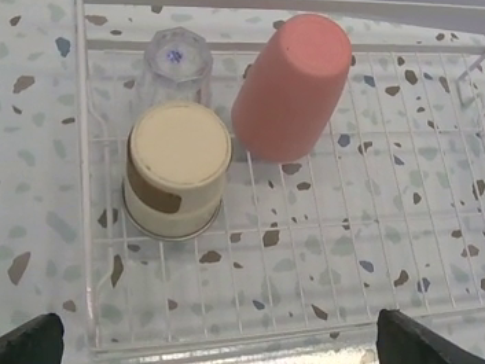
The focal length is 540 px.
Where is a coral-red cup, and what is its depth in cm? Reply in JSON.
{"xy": [291, 88], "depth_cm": 36.5}
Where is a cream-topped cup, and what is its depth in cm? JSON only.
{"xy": [179, 153], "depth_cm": 33.7}
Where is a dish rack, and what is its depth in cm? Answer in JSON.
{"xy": [459, 188], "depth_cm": 53.7}
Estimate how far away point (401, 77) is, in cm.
56.7
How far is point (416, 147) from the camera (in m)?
0.542
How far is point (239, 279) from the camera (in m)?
0.455
